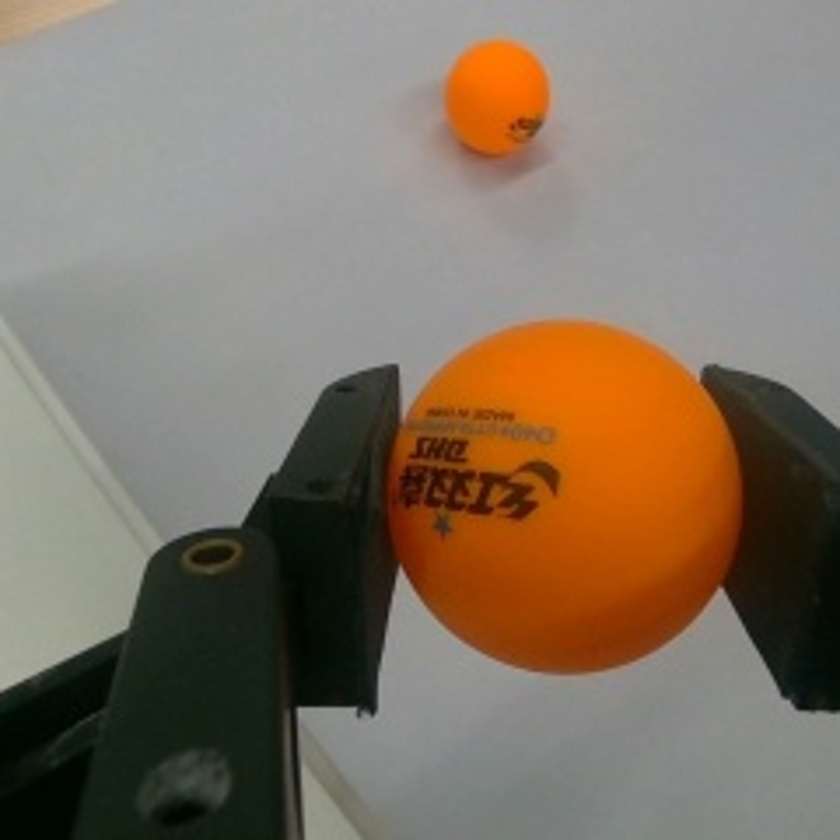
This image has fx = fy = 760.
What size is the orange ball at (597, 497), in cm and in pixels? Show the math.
Physical size ≈ 4.1 cm
Endpoints: (390, 497), (740, 497)
Size in the image = 740 - 390 = 350 px
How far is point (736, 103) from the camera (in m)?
0.332
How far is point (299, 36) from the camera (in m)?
0.321
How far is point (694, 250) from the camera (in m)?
0.294
